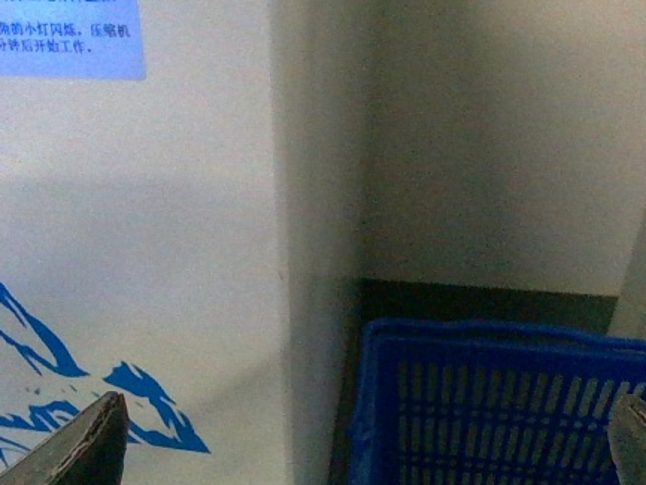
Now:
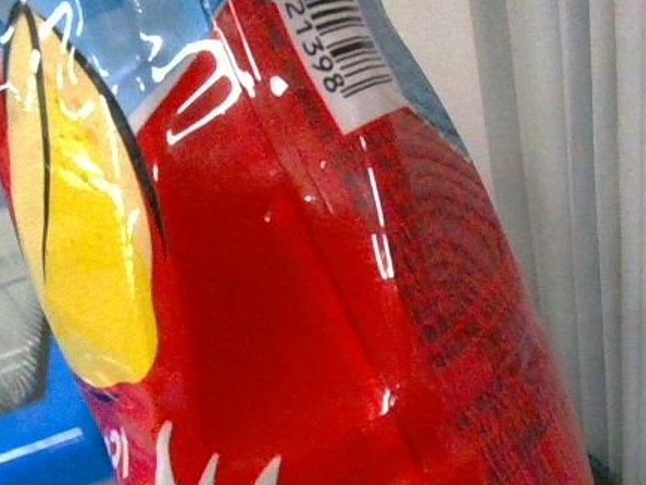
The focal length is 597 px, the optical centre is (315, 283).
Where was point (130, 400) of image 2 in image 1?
moved
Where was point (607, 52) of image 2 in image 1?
out of view
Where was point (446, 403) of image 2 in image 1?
moved
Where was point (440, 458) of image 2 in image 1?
moved
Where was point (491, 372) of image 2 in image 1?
moved
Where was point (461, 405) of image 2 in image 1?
moved
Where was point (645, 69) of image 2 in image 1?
out of view
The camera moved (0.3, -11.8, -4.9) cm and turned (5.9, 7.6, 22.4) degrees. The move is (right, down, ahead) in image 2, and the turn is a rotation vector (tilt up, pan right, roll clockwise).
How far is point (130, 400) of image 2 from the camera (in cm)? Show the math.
Same point in image 1: it moved, so can't triangulate
Depth by eye ≈ 6.4 cm
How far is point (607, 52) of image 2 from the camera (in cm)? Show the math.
Same point in image 1: out of view, so can't triangulate
Depth by eye ≈ 45.2 cm
